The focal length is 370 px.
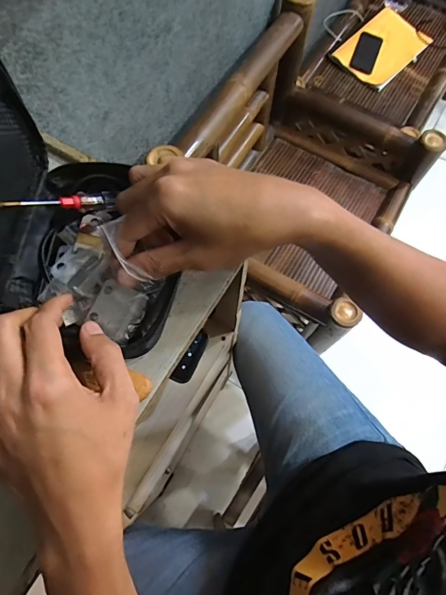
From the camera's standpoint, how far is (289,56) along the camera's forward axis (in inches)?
36.57

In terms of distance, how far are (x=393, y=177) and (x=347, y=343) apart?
50.9 centimetres

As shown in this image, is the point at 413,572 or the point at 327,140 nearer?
the point at 413,572

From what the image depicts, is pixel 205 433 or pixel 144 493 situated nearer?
pixel 144 493

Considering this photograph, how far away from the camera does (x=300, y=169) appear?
112.3 centimetres

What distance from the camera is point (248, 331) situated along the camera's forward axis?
71.7cm

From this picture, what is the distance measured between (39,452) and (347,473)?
0.418m

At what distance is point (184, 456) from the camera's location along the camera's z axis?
1136 millimetres

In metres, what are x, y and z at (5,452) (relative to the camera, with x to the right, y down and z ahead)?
(-0.137, 0.097, 0.233)

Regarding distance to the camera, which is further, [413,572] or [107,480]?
[413,572]

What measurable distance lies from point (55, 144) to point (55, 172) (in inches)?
3.11

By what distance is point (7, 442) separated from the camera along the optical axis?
230mm

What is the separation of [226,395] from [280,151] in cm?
77.3

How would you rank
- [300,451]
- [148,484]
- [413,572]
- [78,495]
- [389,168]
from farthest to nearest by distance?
1. [389,168]
2. [148,484]
3. [300,451]
4. [413,572]
5. [78,495]

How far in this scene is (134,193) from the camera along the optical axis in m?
0.285

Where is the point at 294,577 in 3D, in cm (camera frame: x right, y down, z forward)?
(7.2, 28.5, 37.8)

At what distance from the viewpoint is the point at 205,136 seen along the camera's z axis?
72.8 centimetres

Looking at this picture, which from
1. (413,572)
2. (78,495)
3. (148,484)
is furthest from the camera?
(148,484)

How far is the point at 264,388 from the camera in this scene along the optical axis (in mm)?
660

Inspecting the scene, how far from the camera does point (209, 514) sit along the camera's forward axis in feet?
3.531

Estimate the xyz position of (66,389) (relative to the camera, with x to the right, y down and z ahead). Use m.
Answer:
(-0.098, 0.058, 0.234)

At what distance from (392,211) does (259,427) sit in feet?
2.384
